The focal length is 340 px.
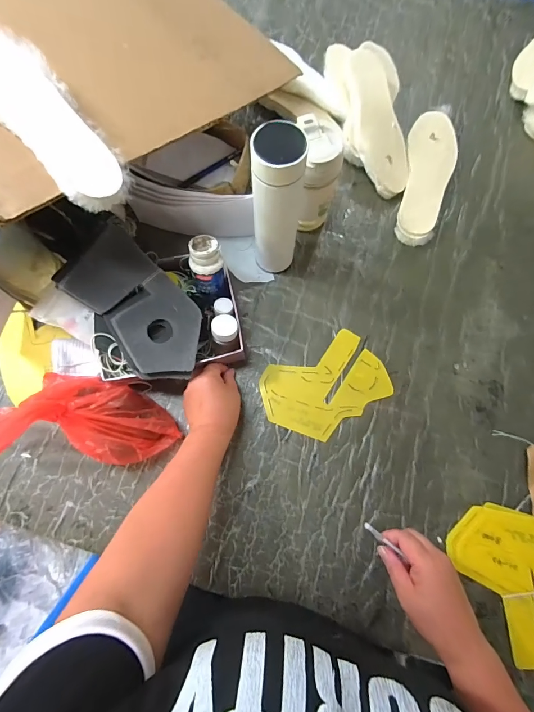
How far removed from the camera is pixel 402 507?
485mm

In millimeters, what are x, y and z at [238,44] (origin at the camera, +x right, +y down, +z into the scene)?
(-45, -496, 540)

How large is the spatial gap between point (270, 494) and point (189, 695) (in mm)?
291

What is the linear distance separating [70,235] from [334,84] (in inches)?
21.11

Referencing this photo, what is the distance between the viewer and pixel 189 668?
0.221 m

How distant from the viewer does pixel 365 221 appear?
1.970ft

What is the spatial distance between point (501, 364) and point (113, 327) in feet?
1.903

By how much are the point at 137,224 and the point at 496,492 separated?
0.721 meters

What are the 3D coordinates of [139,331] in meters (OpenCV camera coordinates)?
(-0.171, -0.033, 0.453)

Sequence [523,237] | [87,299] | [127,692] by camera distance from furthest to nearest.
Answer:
[523,237] → [87,299] → [127,692]

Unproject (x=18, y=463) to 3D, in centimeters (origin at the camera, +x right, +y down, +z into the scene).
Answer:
(-36.2, 15.6, 49.3)

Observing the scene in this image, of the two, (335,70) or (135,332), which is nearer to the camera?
(135,332)

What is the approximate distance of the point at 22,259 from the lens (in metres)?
0.411

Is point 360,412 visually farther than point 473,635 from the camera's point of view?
Yes

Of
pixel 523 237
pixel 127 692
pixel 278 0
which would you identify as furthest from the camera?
pixel 278 0

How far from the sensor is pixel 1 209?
0.327 meters

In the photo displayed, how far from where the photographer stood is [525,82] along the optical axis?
0.614 m

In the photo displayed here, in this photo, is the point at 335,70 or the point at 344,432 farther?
the point at 335,70

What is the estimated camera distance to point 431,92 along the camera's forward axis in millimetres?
651

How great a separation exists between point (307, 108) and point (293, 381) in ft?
1.664

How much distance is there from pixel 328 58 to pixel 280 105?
12.8 centimetres

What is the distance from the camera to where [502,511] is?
1.553ft

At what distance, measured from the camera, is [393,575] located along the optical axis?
1.277 feet
